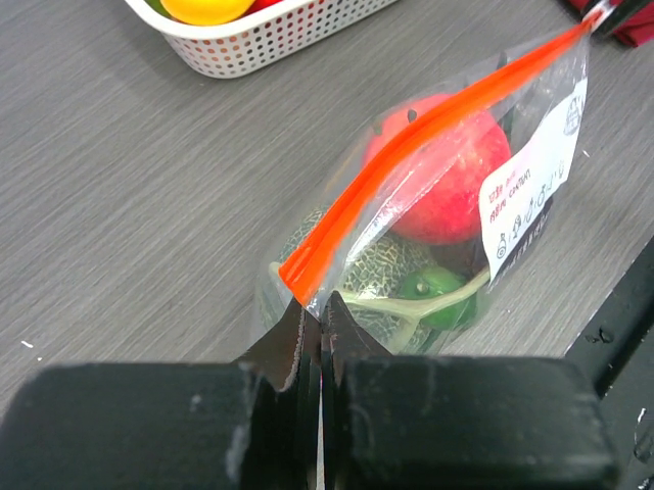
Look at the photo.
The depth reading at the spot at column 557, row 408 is 3.2 centimeters.
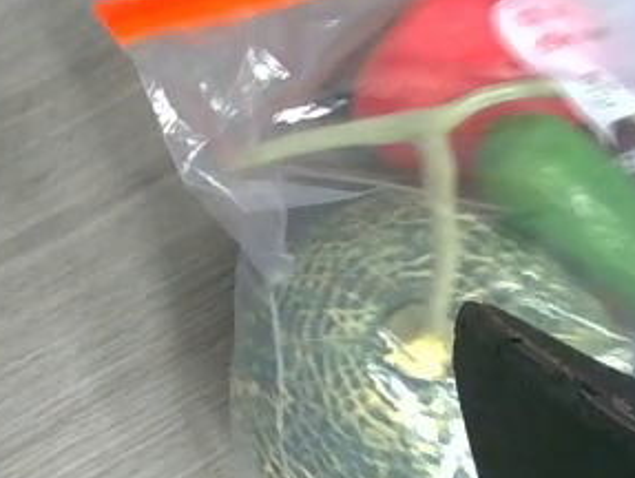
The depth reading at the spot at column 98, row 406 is 32.5 centimeters.
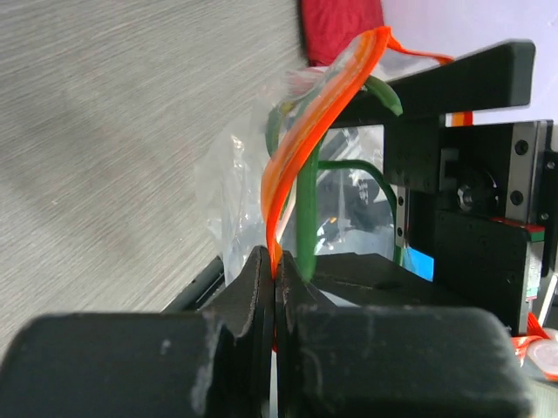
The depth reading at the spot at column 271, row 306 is 8.7 centimeters.
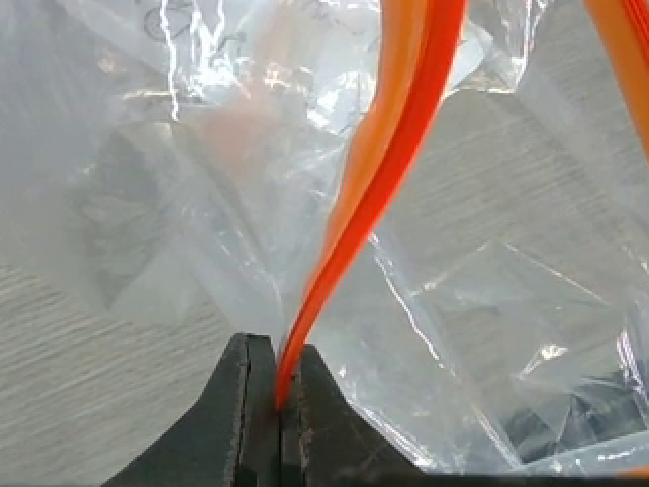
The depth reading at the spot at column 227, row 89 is 26.1 centimeters.
